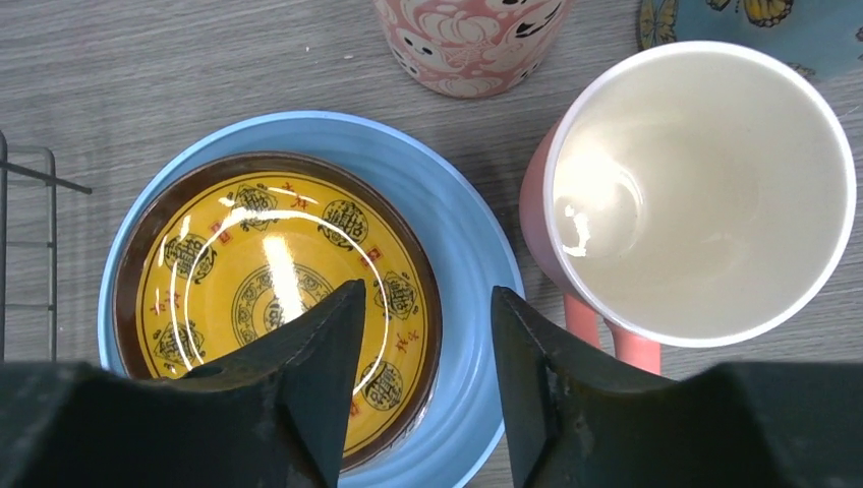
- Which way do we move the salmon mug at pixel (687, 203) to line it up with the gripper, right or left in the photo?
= left
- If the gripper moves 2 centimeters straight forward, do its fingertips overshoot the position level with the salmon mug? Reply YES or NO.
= NO
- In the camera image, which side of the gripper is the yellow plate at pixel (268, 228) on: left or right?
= left
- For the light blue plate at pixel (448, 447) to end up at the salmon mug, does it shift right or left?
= right
